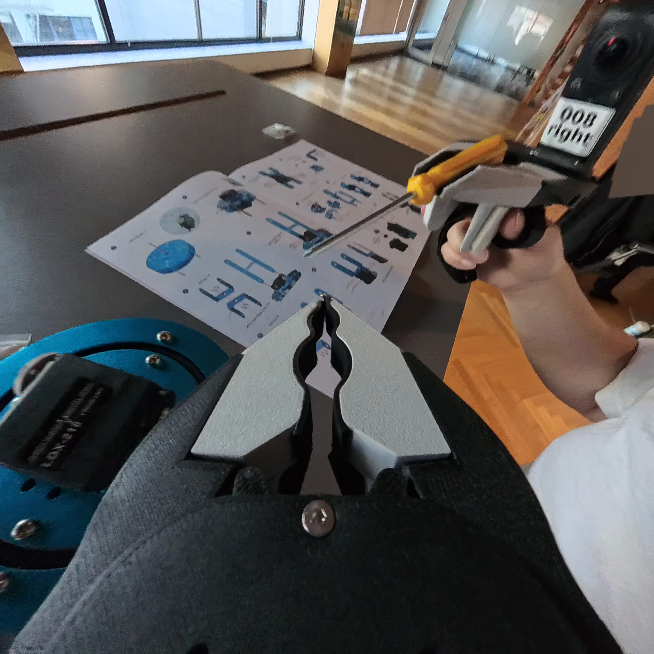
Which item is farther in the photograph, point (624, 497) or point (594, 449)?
point (594, 449)

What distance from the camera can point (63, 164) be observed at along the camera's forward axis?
0.33 metres

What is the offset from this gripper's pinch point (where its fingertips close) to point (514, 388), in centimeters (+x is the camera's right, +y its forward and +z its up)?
(121.5, 162.2, -41.0)

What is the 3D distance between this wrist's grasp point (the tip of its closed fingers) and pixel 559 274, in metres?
0.24

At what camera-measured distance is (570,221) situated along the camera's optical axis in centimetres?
197.1

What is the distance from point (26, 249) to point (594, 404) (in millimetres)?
608

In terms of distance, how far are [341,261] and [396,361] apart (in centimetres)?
23.7

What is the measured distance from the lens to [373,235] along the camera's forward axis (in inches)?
14.77

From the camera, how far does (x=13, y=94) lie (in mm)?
395

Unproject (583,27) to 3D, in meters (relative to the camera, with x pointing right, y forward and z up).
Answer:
(4.440, 4.753, 5.184)

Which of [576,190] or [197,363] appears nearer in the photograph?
[197,363]

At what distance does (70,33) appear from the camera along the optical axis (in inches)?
101.04

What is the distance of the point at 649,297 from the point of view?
288.8cm

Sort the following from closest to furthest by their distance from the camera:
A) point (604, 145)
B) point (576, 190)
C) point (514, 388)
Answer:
point (576, 190), point (604, 145), point (514, 388)

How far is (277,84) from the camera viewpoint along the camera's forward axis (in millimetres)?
4039

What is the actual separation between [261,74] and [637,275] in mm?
5691

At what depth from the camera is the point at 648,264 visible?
2.05 metres

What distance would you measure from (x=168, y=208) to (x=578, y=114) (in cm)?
37.7

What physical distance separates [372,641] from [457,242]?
251 mm

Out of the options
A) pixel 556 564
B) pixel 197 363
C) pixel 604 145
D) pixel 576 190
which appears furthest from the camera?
pixel 604 145

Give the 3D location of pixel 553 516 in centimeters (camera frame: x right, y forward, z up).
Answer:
(16.6, 20.1, -13.9)

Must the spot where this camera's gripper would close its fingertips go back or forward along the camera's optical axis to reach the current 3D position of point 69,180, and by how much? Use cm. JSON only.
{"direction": "forward", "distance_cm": 16.1}

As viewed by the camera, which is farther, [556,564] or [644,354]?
[644,354]

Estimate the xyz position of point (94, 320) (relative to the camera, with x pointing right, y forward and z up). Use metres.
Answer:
(-0.190, 0.224, 0.005)

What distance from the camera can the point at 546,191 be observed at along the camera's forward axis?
0.540 ft

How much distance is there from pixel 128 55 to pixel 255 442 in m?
4.38

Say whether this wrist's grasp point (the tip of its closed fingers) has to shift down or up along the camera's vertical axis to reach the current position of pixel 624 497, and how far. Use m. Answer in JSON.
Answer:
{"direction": "down", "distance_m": 0.126}
